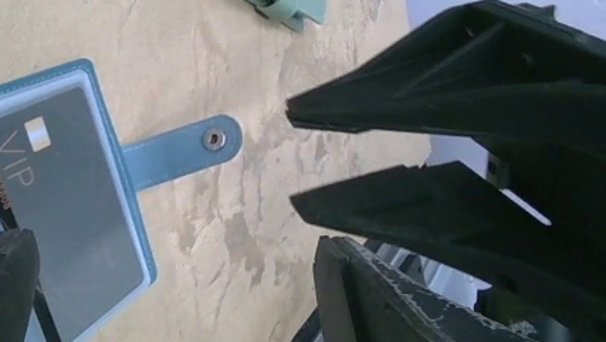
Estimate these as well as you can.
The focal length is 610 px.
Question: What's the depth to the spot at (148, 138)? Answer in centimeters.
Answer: 26.8 cm.

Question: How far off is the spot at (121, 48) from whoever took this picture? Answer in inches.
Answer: 10.5 in.

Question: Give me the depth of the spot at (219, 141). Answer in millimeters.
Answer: 258 mm.

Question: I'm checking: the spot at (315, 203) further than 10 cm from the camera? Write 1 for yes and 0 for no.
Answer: 1

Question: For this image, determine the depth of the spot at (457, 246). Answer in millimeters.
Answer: 230 mm.

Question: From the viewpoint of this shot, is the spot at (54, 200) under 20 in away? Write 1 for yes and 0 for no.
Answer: 1

